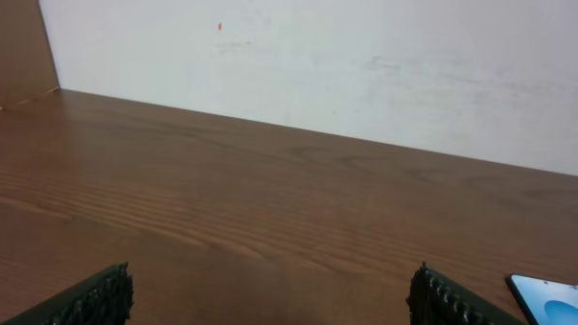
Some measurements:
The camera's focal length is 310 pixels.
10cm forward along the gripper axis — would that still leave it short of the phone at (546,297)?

yes

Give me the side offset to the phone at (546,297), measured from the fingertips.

right: 27.4cm

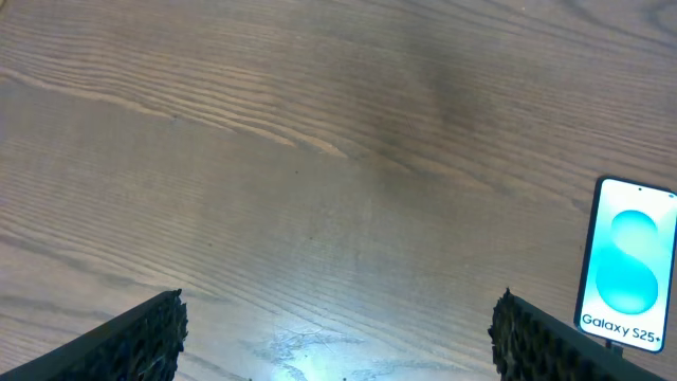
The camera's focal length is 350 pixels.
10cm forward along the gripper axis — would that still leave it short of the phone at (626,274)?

yes

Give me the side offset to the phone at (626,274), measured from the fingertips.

right: 27.8cm

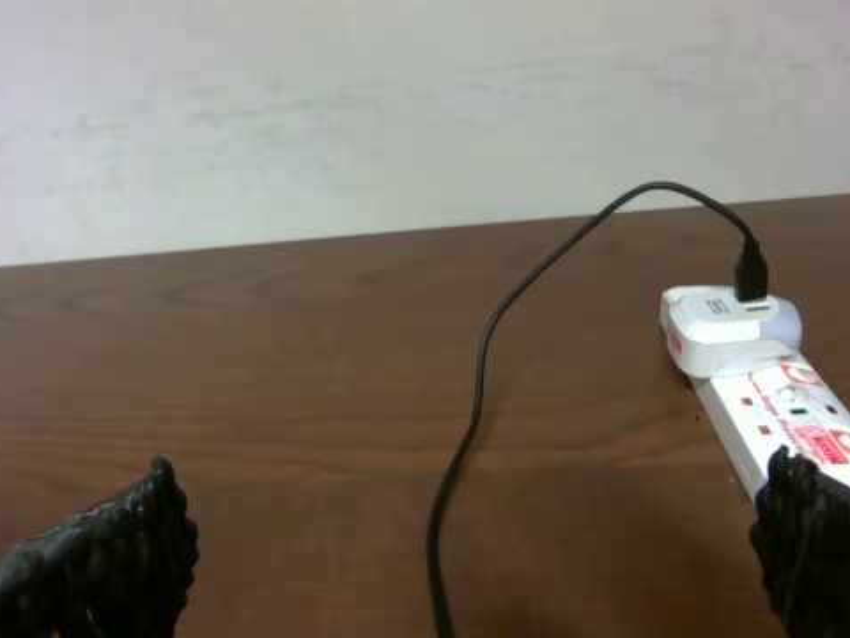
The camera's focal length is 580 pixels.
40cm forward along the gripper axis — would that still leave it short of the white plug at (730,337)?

no

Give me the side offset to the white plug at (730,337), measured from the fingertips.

right: 14.6cm

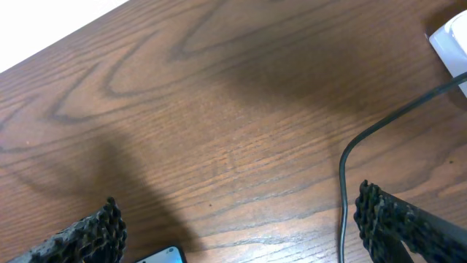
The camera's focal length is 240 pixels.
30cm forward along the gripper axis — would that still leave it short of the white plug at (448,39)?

no

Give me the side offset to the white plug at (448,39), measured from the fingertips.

right: 19.1cm

